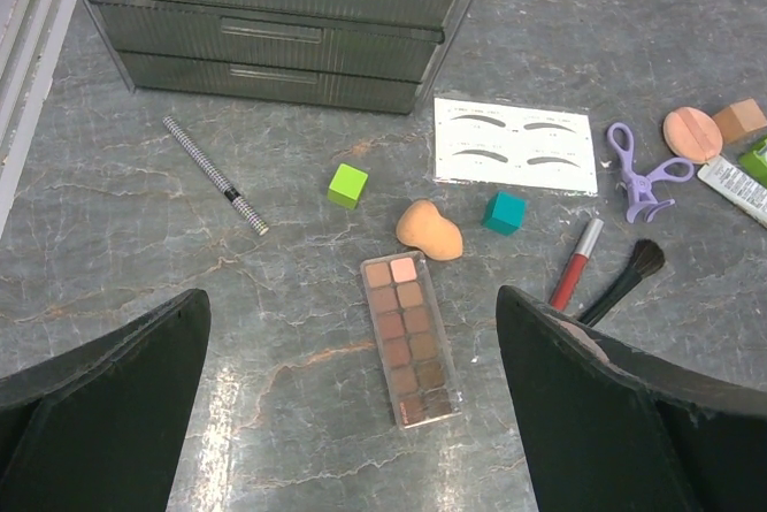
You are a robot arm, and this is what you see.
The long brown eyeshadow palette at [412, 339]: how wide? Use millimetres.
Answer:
52
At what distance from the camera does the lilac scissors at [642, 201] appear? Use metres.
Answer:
0.422
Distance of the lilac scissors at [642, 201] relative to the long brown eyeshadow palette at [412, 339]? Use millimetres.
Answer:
233
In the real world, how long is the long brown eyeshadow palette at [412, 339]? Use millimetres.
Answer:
128
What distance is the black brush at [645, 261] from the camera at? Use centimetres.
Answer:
42.6
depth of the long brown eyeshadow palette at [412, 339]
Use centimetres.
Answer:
38.0
